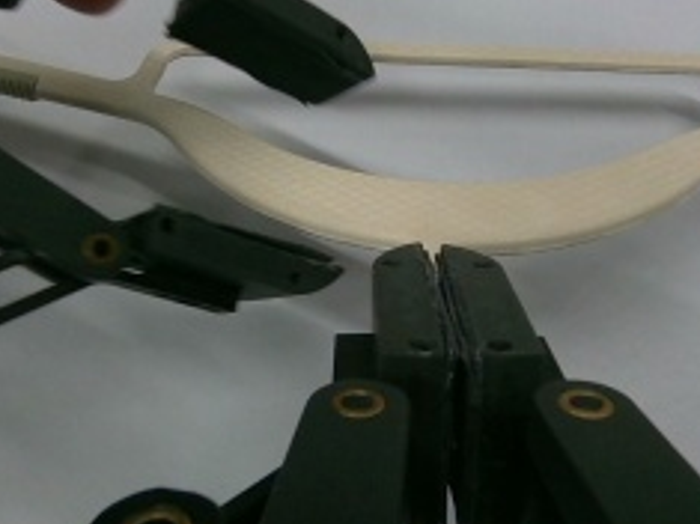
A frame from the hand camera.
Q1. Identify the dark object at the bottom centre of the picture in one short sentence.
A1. It is a black mechanical gripper with its two jaws closed together.

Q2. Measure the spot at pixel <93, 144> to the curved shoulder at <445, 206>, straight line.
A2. 11.7 cm

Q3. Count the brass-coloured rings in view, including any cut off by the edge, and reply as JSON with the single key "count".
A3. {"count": 4}

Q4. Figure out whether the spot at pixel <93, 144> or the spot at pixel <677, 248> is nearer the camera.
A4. The spot at pixel <677, 248>

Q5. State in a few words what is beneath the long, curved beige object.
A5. A plain whitish surface

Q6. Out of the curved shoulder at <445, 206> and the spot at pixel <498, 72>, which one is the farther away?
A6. The spot at pixel <498, 72>

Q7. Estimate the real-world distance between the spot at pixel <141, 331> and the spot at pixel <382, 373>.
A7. 9.9 cm

